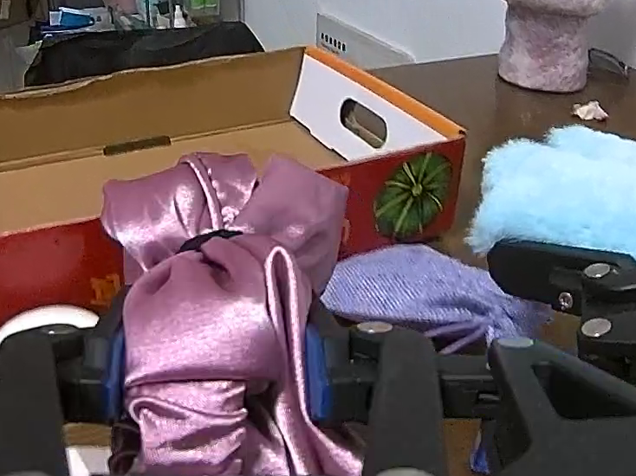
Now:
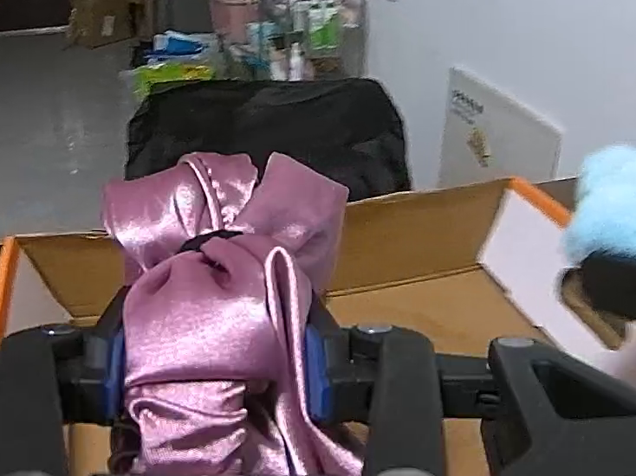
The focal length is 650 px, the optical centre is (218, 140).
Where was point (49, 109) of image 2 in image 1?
out of view
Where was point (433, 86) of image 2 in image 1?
[304, 31]
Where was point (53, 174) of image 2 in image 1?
out of view
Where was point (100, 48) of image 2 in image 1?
out of view
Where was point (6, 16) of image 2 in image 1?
out of view
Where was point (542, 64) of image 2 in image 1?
[394, 0]
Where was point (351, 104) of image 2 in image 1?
[220, 45]
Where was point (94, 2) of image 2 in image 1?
out of view
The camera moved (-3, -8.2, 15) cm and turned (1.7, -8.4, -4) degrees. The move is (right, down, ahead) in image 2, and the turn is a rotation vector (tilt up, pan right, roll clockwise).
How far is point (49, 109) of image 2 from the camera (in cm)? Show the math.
In image 1: out of view, so can't triangulate
Depth by eye ≈ 303.6 cm
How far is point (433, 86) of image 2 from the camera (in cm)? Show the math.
In image 1: (304, 31)
Lens distortion: too large to triangulate
Depth by eye ≈ 154.5 cm
